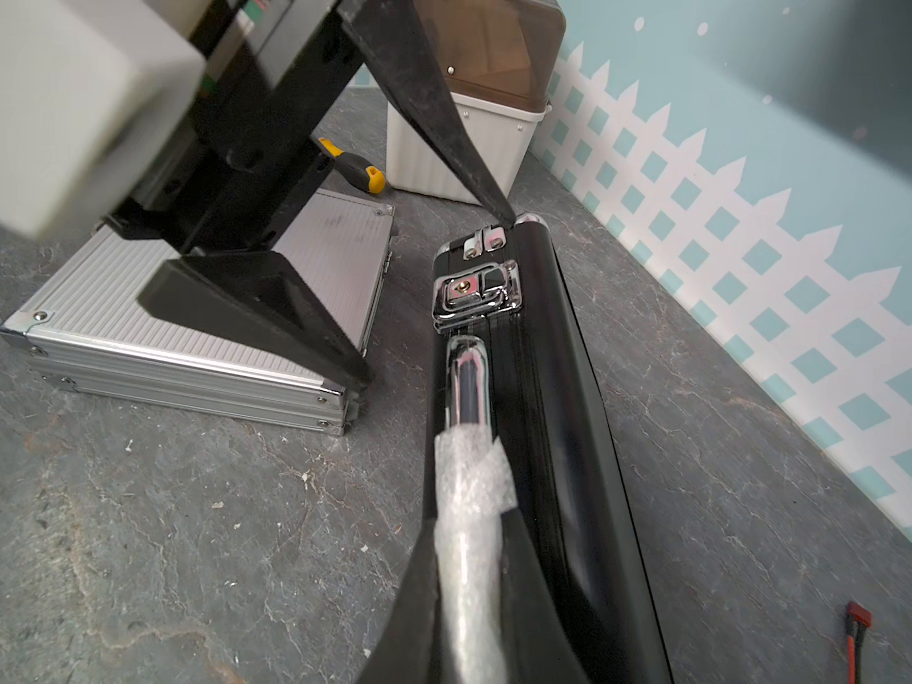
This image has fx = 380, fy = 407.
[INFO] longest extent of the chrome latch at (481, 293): 4 cm
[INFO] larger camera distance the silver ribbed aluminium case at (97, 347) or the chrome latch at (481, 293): The silver ribbed aluminium case
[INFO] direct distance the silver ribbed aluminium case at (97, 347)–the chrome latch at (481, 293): 25 cm
